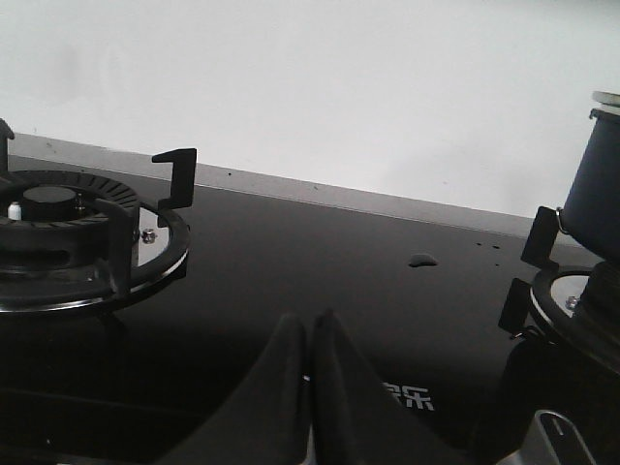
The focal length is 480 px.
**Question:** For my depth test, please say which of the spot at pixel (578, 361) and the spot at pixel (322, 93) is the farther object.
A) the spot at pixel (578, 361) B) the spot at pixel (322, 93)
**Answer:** B) the spot at pixel (322, 93)

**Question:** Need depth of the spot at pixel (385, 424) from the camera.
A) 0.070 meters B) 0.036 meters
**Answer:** A) 0.070 meters

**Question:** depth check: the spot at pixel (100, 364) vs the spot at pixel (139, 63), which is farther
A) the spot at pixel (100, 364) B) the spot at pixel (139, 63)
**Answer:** B) the spot at pixel (139, 63)

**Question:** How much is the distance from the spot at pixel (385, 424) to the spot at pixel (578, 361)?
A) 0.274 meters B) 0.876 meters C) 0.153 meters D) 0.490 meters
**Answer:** A) 0.274 meters

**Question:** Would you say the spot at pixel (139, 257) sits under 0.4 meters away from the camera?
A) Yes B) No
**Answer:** A) Yes

